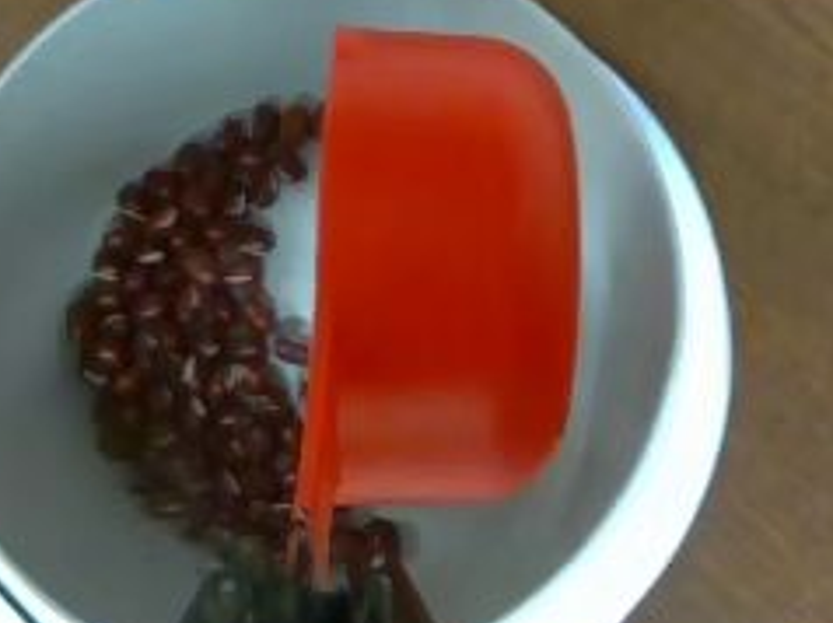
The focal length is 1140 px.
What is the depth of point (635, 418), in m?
0.17
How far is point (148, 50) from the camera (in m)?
0.20
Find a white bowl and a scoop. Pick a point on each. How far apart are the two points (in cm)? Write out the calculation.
White bowl: pixel (190, 40), depth ~ 20.7 cm
Scoop: pixel (449, 145), depth ~ 10.9 cm
Gap in the image plane ~ 4.3 cm
Depth gap = 20.7 - 10.9 = 9.8 cm
Total distance = sqrt(gap in the image plane**2 + depth gap**2) = sqrt(4.3**2 + 9.8**2) = 10.7 cm
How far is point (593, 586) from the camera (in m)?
0.21
